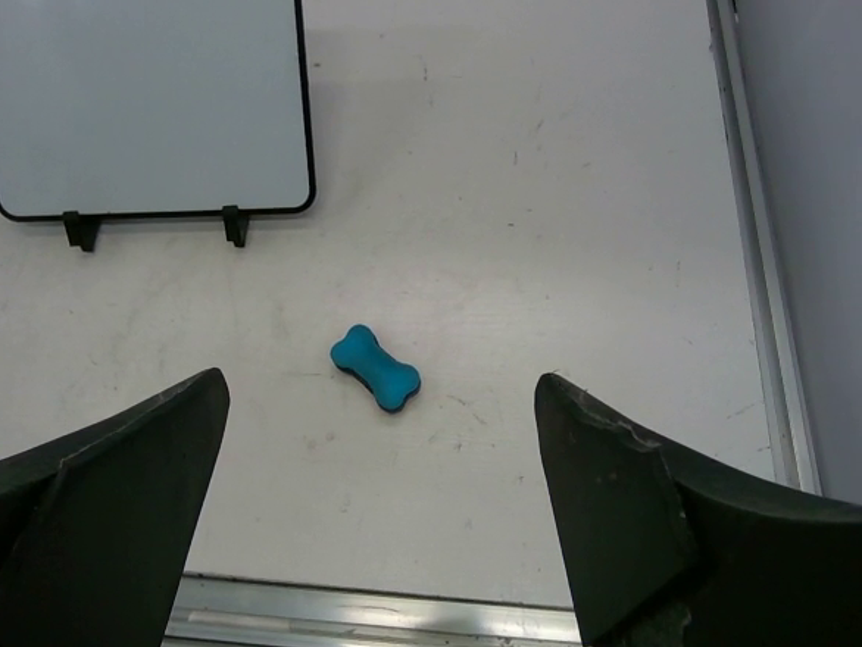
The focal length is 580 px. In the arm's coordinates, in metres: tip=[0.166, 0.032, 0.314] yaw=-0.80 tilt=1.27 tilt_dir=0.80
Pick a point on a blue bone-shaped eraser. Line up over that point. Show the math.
Blue bone-shaped eraser: pixel (392, 381)
Going straight down, the gripper lands at: (437, 495)
Offset right in the picture ≈ -0.031 m
Offset up in the picture ≈ 0.082 m
Picture right, in the arm's axes = (cos(yaw), sin(yaw)) = (cos(-0.80), sin(-0.80)) = (0.697, -0.717)
Picture up, in the arm's axes = (-sin(yaw), cos(yaw)) = (0.717, 0.697)
Move = offset right × picture right + offset up × picture up = -0.031 × (0.697, -0.717) + 0.082 × (0.717, 0.697) = (0.037, 0.079) m
Goal = tip + move = (0.166, 0.032) + (0.037, 0.079) = (0.203, 0.111) m
Length of the move = √(0.037² + 0.079²) = 0.087 m
Lined up already (within 0.02 m)? 0.087 ≥ 0.02, so no
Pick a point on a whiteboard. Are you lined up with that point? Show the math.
Whiteboard: pixel (136, 87)
Going straight down, the gripper lands at: (437, 495)
Offset right in the picture ≈ -0.240 m
Offset up in the picture ≈ 0.315 m
Picture right, in the arm's axes = (cos(yaw), sin(yaw)) = (cos(-0.80), sin(-0.80)) = (0.697, -0.717)
Picture up, in the arm's axes = (-sin(yaw), cos(yaw)) = (0.717, 0.697)
Move = offset right × picture right + offset up × picture up = -0.240 × (0.697, -0.717) + 0.315 × (0.717, 0.697) = (0.059, 0.392) m
Goal = tip + move = (0.166, 0.032) + (0.059, 0.392) = (0.225, 0.424) m
Length of the move = √(0.059² + 0.392²) = 0.396 m
Lined up (within 0.02 m)? 0.396 ≥ 0.02, so no
